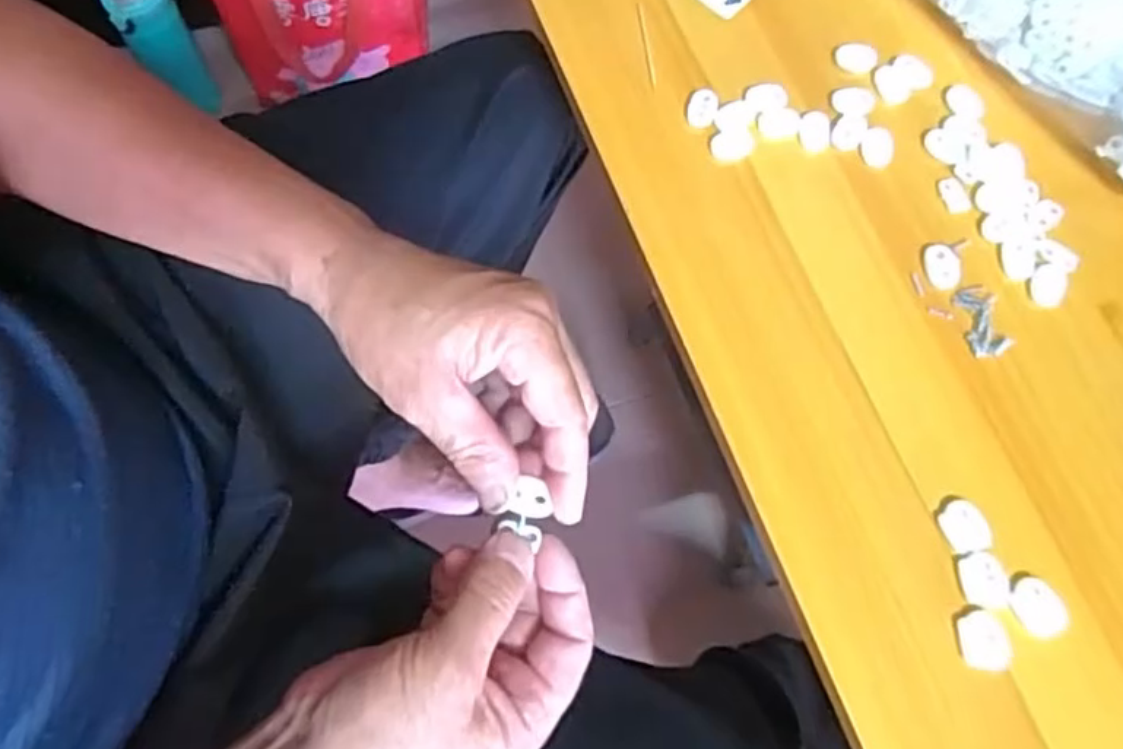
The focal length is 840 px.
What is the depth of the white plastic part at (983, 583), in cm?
37.3
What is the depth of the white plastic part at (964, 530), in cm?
38.3
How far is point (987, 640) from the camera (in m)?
0.361
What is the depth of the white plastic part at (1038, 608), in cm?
36.8
